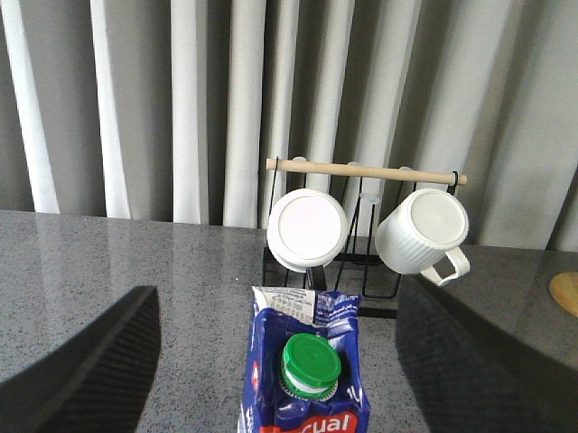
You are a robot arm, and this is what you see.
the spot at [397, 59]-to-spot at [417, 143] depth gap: 4 inches
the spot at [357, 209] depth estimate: 21 inches
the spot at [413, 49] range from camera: 26 inches
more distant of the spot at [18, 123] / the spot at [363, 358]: The spot at [18, 123]
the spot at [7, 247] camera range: 25 inches
